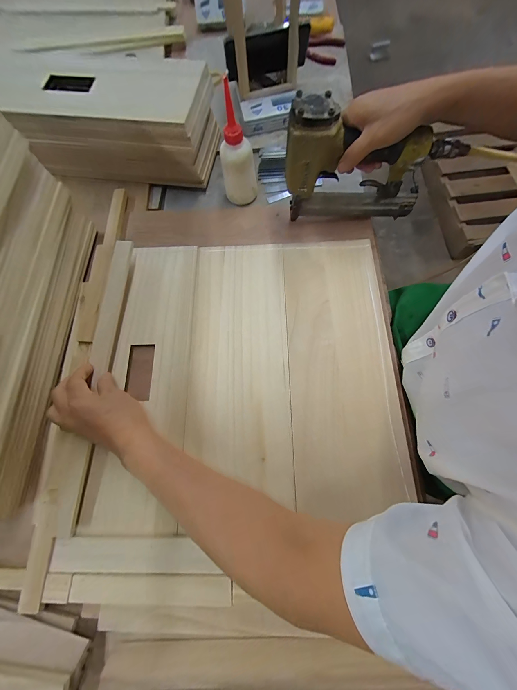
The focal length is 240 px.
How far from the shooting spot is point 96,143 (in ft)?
1.397

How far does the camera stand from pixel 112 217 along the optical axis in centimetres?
45.1

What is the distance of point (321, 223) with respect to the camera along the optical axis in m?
0.446

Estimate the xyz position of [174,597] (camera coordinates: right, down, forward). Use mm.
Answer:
(-98, 295, 280)

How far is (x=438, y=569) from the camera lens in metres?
0.133

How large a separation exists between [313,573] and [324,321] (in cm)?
30.2

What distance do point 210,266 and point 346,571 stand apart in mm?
418

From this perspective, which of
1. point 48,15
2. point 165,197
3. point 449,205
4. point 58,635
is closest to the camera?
point 58,635

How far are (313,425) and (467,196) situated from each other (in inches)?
59.92

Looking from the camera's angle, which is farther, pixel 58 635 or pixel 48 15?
pixel 48 15

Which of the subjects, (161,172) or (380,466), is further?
(161,172)

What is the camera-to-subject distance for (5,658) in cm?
25.6

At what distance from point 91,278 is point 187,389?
26.3 centimetres

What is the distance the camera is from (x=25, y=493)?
1.093 ft

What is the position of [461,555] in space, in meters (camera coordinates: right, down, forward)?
(0.115, 0.119, 0.136)

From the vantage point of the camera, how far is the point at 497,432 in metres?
0.161

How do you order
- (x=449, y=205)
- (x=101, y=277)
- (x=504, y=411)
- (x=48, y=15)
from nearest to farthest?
(x=504, y=411) < (x=101, y=277) < (x=48, y=15) < (x=449, y=205)

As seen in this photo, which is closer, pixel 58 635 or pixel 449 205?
pixel 58 635

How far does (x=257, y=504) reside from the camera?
0.226 metres

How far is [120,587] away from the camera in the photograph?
0.928 ft

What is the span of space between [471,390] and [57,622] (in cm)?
50.1

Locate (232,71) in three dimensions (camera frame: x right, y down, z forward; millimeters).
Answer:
(-50, -536, 470)

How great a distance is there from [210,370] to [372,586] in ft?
0.944
